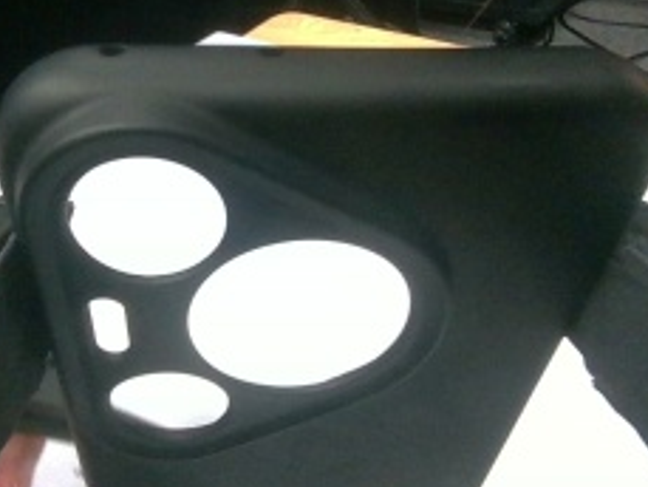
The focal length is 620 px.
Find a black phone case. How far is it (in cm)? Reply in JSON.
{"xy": [465, 159], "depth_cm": 7.0}
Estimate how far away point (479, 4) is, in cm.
152.8
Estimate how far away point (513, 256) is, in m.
0.077
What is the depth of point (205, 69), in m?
0.069
